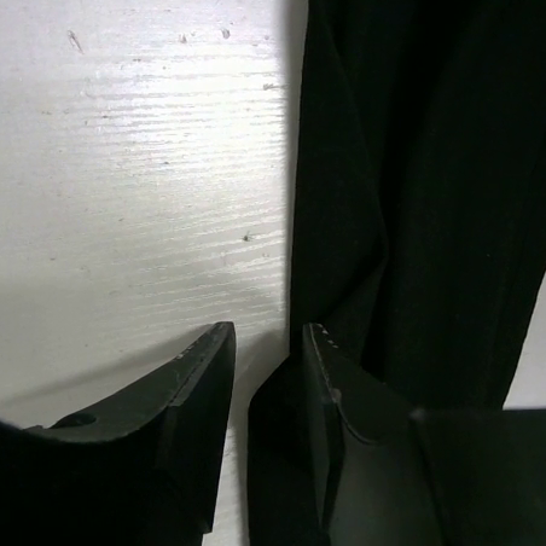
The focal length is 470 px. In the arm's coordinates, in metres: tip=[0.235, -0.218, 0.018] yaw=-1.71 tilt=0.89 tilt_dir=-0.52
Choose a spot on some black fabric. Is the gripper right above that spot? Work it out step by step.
Black fabric: at (457, 111)
Going straight down, the gripper lands at: (255, 329)
Gap right in the picture ≈ 0.076 m
Gap up in the picture ≈ 0.077 m
Picture right, in the arm's axes = (cos(yaw), sin(yaw)) = (cos(-1.71), sin(-1.71)) = (-0.139, -0.990)
Picture up, in the arm's axes = (-sin(yaw), cos(yaw)) = (0.990, -0.139)
Move = gap right * picture right + gap up * picture up = 0.076 * (-0.139, -0.990) + 0.077 * (0.990, -0.139) = (0.066, -0.086) m
Target = tip + move = (0.235, -0.218) + (0.066, -0.086) = (0.301, -0.304) m
Distance to move = sqrt(0.066^2 + (-0.086)^2) = 0.108 m
Lined up (within 0.02 m)? 0.108 >= 0.02, so no
